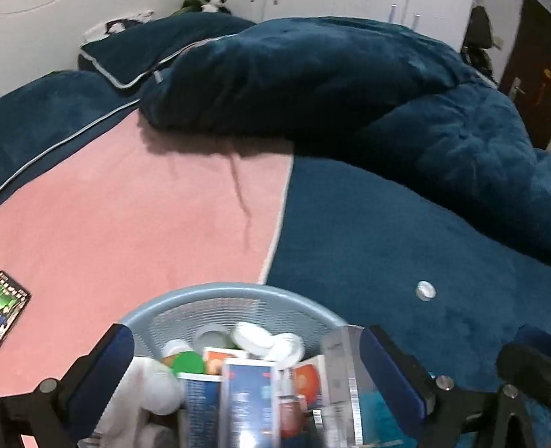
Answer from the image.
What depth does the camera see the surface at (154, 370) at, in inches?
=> 6.0 in
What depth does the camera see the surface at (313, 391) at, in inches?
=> 7.0 in
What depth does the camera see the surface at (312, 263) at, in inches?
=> 14.3 in
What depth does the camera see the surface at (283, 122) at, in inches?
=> 19.1 in
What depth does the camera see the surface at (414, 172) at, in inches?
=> 21.2 in
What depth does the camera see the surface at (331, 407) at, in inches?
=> 5.9 in
